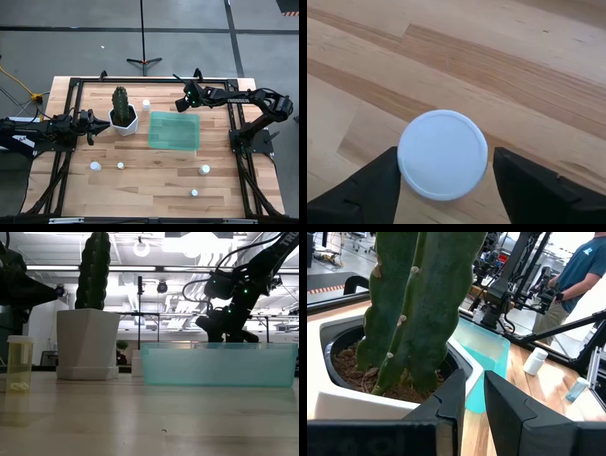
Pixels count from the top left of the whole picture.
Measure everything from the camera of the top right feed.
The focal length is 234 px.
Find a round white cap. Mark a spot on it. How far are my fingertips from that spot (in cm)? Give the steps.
Where the fingertips would meet: pixel (451, 155), depth ~ 10.9 cm
Round white cap: pixel (409, 174), depth ~ 9.3 cm
Ahead = object depth - fingertip depth = 9.3 - 10.9 = -1.6 cm
Right of the fingertips ~ -1.8 cm
Down from the fingertips ~ 0.5 cm
Total distance = sqrt(ahead**2 + right**2 + down**2) = sqrt((-1.6)**2 + (-1.8)**2 + 0.5**2) = 2.5 cm
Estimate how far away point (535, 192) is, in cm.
7.1
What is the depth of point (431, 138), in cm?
9.4
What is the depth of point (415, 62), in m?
0.172
